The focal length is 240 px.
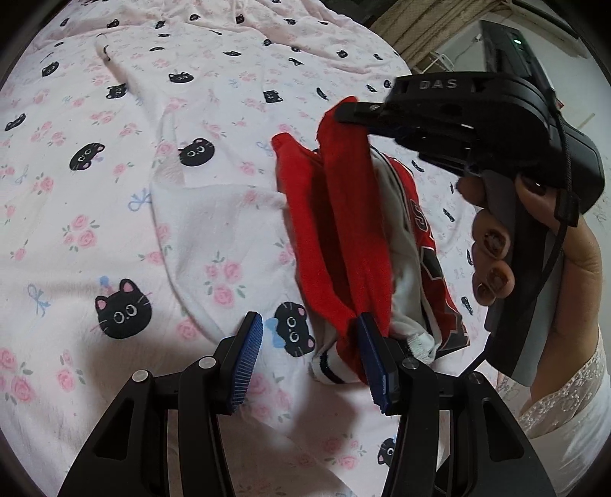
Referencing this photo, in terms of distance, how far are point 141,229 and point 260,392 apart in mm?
108

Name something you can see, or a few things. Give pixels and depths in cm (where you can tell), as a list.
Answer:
- red garment (336,229)
- pink cat-print bedspread (152,190): 11.5 cm

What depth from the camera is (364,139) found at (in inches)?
5.56

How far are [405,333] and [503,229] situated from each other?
0.270ft

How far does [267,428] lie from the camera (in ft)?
0.310

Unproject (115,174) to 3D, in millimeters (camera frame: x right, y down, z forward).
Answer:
(-127, -56, 109)

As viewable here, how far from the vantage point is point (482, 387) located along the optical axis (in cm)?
5.4

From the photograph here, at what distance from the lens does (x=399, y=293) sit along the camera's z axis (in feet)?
0.464

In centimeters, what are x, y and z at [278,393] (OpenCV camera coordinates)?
(-1.5, 7.1, 10.7)

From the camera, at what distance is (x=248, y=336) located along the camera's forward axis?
0.096 m

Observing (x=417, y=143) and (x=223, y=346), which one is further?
(x=417, y=143)

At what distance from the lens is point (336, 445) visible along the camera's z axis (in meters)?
0.105

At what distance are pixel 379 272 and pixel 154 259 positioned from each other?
0.124m

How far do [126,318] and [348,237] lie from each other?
0.429 ft

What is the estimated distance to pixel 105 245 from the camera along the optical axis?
9.2 cm

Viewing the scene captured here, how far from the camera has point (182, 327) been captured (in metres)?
0.100

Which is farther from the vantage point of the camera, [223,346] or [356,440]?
[356,440]

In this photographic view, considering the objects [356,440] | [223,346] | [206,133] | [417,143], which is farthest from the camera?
[206,133]
